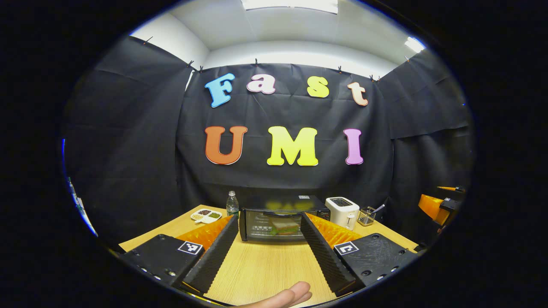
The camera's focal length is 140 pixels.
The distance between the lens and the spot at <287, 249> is 39.0 cm.
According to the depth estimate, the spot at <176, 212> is 74.0 cm from the camera.
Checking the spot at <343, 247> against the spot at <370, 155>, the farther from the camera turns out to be the spot at <370, 155>.
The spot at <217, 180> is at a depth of 82.0 cm.
